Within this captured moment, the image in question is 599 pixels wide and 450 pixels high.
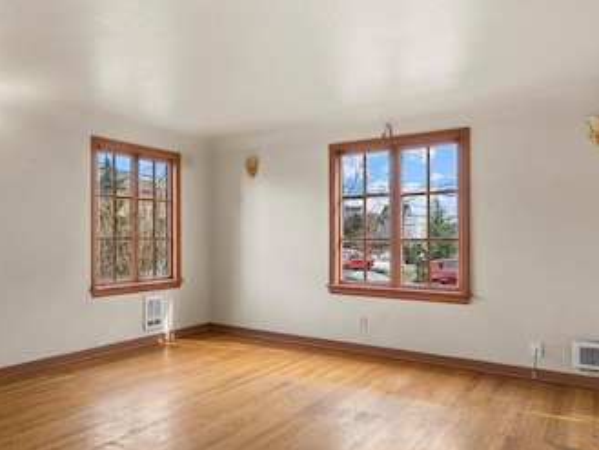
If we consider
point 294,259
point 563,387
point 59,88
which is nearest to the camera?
point 59,88

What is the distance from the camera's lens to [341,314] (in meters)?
5.59

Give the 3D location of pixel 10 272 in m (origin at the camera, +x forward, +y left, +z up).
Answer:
(4.02, 2.35, -0.38)

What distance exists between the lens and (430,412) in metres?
3.73

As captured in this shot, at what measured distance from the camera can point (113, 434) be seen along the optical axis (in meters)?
2.97

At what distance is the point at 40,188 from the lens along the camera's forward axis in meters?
4.30

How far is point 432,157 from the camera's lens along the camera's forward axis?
5278 millimetres

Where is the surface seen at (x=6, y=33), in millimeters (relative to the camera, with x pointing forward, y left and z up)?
(2781, 1631, 1073)

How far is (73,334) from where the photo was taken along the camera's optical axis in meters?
4.57

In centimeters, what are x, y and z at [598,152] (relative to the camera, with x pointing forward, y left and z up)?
(462, -220, 55)

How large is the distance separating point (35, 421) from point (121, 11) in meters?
2.45

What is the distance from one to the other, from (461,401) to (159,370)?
2331 mm

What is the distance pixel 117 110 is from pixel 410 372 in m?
3.44

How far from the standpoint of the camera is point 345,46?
334 cm

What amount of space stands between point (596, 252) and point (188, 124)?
3.67 metres

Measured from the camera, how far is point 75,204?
462 centimetres

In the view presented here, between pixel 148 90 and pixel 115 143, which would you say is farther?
pixel 115 143

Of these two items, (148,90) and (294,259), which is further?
(294,259)

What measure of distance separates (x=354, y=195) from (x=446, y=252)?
3.43 ft

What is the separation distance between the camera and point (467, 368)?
4.99 metres

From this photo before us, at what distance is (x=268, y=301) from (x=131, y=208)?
1826 millimetres

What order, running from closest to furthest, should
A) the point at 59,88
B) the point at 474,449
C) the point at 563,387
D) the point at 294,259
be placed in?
the point at 474,449
the point at 59,88
the point at 563,387
the point at 294,259
